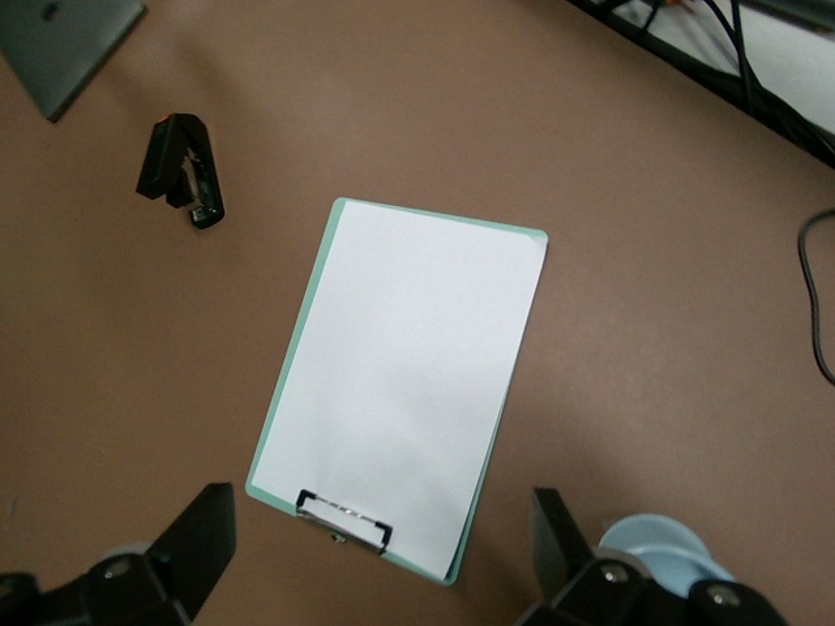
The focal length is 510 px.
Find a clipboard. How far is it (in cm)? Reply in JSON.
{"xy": [381, 427], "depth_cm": 45.4}
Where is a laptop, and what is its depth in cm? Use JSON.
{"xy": [56, 42], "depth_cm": 72.2}
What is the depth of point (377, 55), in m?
0.538
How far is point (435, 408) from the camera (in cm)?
44.1
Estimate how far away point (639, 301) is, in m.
0.402
